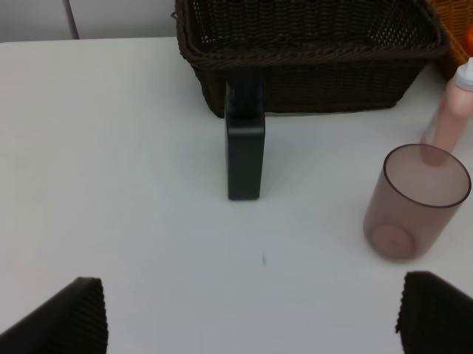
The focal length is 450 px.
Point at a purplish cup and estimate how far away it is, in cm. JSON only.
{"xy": [415, 203], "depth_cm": 35.1}
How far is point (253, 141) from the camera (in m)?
0.393
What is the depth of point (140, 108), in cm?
55.0
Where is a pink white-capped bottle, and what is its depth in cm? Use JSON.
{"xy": [450, 119], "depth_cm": 45.1}
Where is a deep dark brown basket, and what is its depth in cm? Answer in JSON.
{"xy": [310, 74], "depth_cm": 48.5}
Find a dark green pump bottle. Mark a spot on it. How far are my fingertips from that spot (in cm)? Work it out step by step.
Where the fingertips would meet: pixel (253, 288), depth ≈ 12.4 cm
Dark green pump bottle: pixel (244, 151), depth ≈ 40.2 cm
Ahead = object depth - fingertip depth = 40.2 - 12.4 = 27.8 cm
Right of the fingertips ≈ 0.0 cm
Down from the fingertips ≈ -5.6 cm
Straight-line distance = √(ahead² + right² + down²) = √(27.8² + 0.0² + (-5.6)²) = 28.4 cm
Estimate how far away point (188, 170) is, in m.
0.489
